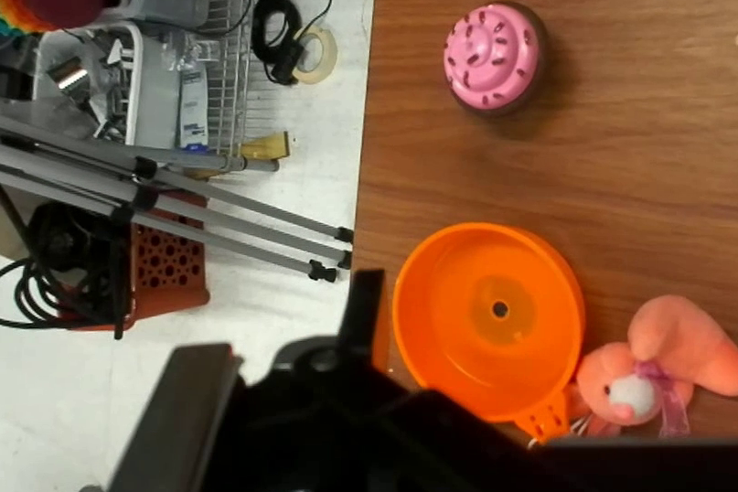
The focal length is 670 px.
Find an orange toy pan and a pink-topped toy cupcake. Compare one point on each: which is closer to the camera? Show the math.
Orange toy pan: pixel (487, 320), depth ≈ 31.5 cm
Pink-topped toy cupcake: pixel (494, 58), depth ≈ 27.4 cm
Comparison: 27.4 < 31.5
Closer: pink-topped toy cupcake
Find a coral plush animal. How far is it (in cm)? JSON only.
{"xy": [684, 347], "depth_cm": 25.7}
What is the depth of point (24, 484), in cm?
192.4
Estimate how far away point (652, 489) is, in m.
0.086
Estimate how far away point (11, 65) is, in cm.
148.9
